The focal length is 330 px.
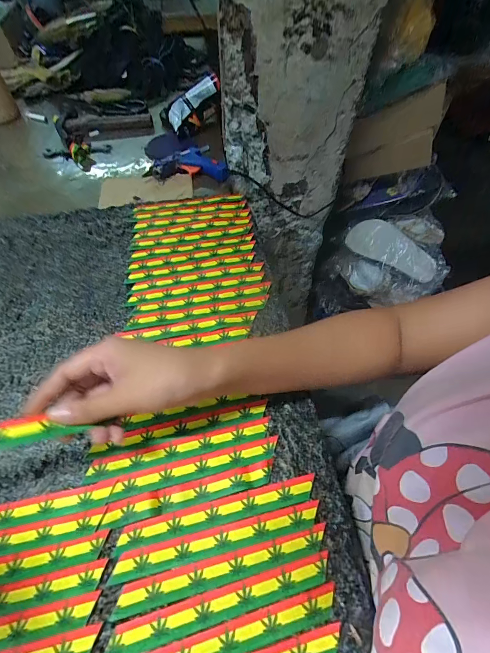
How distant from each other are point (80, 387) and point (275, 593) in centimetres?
22.2

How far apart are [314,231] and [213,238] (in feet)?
1.04

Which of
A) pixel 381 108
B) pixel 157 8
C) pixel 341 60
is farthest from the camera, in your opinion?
pixel 157 8

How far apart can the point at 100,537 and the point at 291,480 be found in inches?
6.62

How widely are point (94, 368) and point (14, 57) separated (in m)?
1.08

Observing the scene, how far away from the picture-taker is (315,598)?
0.842 feet

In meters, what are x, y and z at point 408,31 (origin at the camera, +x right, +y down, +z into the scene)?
(0.272, -0.492, 0.554)

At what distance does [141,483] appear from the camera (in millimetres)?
300

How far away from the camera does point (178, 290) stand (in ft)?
1.41

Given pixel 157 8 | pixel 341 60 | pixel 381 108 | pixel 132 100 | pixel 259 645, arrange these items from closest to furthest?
pixel 259 645 < pixel 341 60 < pixel 381 108 < pixel 132 100 < pixel 157 8

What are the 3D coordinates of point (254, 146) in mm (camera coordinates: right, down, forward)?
(17, -310, 570)

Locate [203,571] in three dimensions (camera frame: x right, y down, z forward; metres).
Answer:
(-0.033, 0.196, 0.265)

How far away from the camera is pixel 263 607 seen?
9.96 inches

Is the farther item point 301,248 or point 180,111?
point 301,248

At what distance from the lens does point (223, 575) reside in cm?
26.3

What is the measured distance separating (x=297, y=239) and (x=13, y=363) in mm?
574

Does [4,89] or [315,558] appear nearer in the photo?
[315,558]

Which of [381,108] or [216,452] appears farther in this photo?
[381,108]

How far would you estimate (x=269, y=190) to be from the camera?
2.020 ft

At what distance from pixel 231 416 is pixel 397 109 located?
67.5 centimetres

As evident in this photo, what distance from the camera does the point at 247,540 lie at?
0.911ft

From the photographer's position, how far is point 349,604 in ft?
0.84

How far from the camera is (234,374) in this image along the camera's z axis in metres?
0.26
